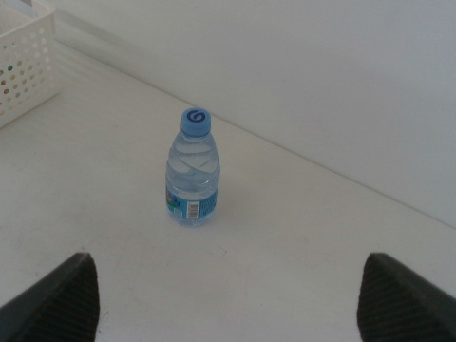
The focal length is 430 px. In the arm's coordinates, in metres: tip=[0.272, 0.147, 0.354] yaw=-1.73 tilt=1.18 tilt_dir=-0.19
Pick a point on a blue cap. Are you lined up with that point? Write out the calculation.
Blue cap: pixel (197, 117)
Going straight down, the gripper lands: below the picture
Offset right in the picture ≈ -0.004 m
Offset up in the picture ≈ 0.303 m
Picture right, in the arm's axes = (cos(yaw), sin(yaw)) = (cos(-1.73), sin(-1.73)) = (-0.159, -0.987)
Picture up, in the arm's axes = (-sin(yaw), cos(yaw)) = (0.987, -0.159)
Move = offset right × picture right + offset up × picture up = -0.004 × (-0.159, -0.987) + 0.303 × (0.987, -0.159) = (0.300, -0.044) m
Target = tip + move = (0.272, 0.147) + (0.300, -0.044) = (0.572, 0.103) m
Distance to move = √(0.300² + (-0.044)²) = 0.303 m
Lined up (within 0.02 m)? 0.303 ≥ 0.02, so no
